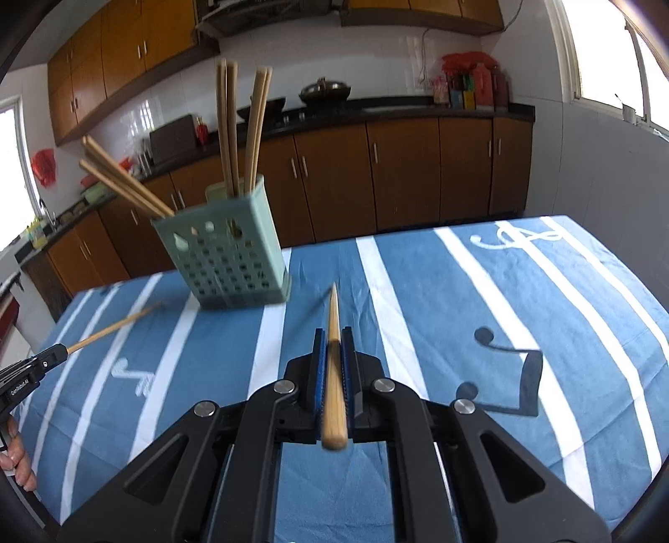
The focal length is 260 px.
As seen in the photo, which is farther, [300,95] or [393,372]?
[300,95]

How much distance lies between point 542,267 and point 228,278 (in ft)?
1.396

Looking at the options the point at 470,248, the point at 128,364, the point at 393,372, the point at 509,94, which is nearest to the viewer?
the point at 393,372

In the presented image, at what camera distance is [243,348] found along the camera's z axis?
0.851ft

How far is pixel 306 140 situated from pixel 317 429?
1.344m

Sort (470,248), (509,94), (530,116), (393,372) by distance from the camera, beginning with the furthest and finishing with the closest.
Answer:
(509,94)
(530,116)
(470,248)
(393,372)

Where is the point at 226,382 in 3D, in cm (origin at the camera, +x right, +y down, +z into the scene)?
(-10.8, 11.1, 22.5)

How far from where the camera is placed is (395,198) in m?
1.422

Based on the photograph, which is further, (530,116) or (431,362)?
(530,116)

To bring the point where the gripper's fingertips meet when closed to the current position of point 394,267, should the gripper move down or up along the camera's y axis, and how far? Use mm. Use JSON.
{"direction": "up", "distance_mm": 42}

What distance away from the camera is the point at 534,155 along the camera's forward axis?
119.5cm

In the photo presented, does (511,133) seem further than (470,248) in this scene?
Yes

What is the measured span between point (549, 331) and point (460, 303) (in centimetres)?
11.4

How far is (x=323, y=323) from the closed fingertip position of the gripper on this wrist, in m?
0.147

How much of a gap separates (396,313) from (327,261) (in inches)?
5.41

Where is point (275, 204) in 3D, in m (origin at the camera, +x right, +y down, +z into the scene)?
(-0.329, -0.375, 1.391)

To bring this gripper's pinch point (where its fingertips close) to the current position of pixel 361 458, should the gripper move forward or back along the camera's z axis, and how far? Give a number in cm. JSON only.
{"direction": "forward", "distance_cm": 2.5}

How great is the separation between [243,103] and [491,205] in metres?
1.854

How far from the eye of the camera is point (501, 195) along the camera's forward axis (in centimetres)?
141.3

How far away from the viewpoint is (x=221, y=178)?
126.4 cm

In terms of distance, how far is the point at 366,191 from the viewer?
138.8 centimetres

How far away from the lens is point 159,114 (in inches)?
54.98

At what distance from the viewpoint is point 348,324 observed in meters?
0.268

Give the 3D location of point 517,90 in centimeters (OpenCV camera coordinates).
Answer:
(126.2, -125.0, 109.3)

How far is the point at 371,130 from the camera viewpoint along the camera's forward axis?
1.184m

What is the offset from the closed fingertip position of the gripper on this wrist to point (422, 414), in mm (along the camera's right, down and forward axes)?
(24, 5, -66)

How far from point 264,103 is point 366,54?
183.7cm
